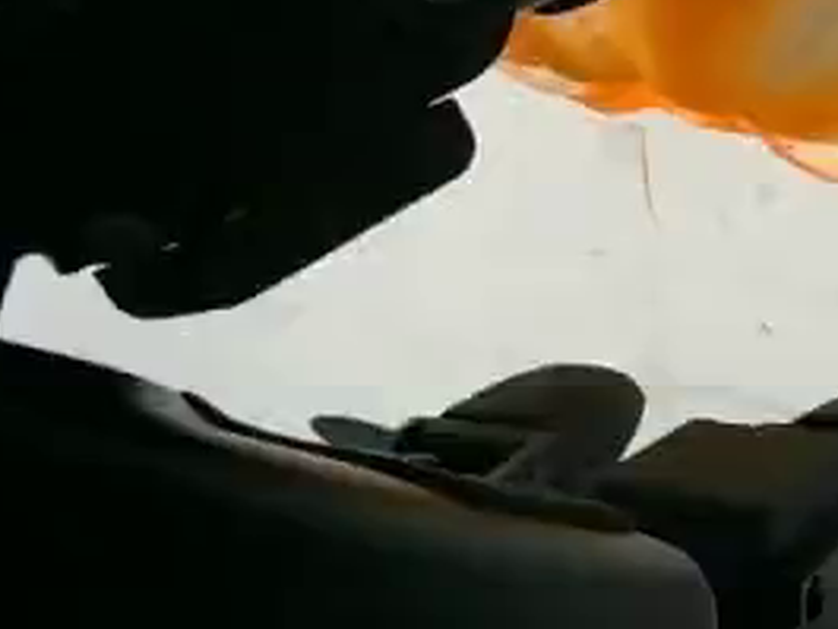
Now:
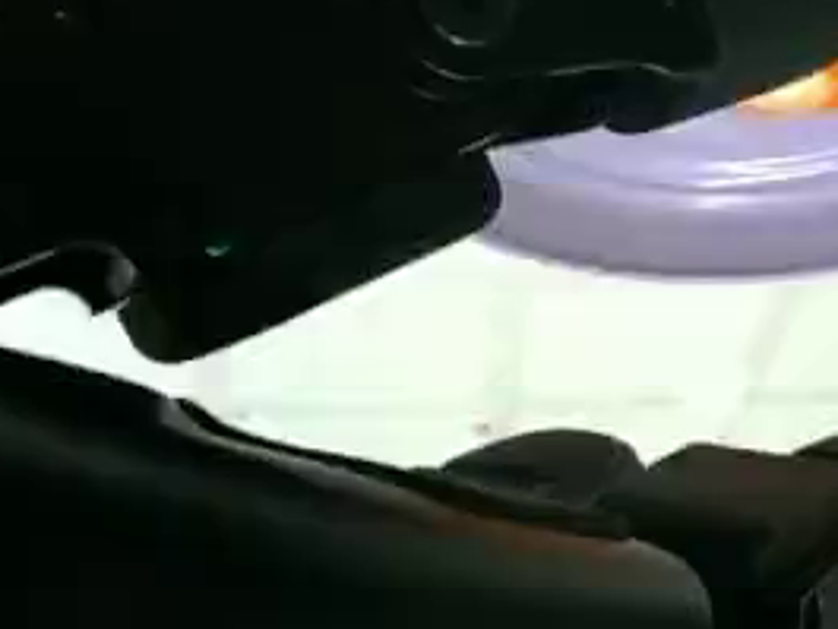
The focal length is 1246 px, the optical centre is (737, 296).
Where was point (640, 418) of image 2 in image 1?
out of view
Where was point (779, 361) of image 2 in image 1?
out of view
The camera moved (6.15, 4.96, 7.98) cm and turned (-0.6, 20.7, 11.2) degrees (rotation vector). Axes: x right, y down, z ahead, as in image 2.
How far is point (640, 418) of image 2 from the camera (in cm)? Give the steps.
Match in image 1: out of view, so can't triangulate
Estimated depth ≈ 46.7 cm
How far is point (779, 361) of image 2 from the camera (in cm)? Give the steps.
Match in image 1: out of view, so can't triangulate
Estimated depth ≈ 44.0 cm
